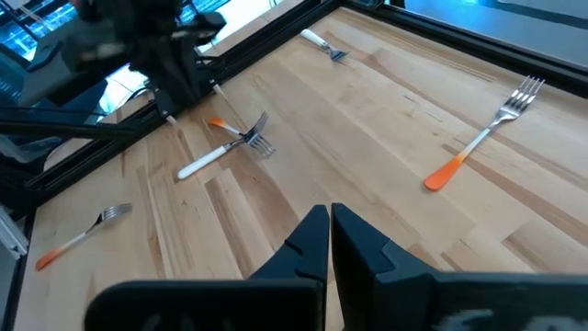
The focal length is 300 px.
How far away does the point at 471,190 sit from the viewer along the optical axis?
0.975ft

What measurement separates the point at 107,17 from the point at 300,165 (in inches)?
10.63

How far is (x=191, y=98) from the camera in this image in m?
0.339

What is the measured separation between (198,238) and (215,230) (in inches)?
0.96

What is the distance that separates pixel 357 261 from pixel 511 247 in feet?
0.841

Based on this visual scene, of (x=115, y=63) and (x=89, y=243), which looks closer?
(x=115, y=63)

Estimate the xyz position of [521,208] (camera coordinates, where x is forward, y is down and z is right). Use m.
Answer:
(0.271, 0.038, 0.204)

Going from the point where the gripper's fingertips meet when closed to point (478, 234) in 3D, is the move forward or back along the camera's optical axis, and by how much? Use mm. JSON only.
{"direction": "forward", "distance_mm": 162}

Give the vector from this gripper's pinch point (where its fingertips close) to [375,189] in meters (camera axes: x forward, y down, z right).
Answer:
(0.227, 0.007, 0.075)

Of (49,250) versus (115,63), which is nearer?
(115,63)

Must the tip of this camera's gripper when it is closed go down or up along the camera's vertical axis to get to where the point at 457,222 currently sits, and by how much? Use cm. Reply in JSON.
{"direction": "down", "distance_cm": 3.4}

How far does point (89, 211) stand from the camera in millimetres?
498

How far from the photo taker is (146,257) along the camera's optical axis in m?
0.393

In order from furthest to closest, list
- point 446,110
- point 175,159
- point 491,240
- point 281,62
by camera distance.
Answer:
1. point 281,62
2. point 175,159
3. point 446,110
4. point 491,240

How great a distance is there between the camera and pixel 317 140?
0.413 m

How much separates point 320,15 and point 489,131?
433 mm

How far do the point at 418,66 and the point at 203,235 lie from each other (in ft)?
1.244

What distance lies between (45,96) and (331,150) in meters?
0.821

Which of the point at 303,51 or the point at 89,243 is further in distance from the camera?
the point at 303,51

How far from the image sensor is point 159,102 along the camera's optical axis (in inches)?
23.01

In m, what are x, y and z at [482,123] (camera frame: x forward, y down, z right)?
(0.338, -0.049, 0.209)

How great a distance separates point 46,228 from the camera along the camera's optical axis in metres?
0.513

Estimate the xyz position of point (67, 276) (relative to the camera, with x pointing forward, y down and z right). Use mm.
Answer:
(424, 157, -333)

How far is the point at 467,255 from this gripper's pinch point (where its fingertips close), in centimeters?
21.7

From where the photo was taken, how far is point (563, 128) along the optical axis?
0.989ft

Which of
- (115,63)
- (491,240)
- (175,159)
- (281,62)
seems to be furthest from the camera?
(281,62)

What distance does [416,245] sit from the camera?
11.22 inches
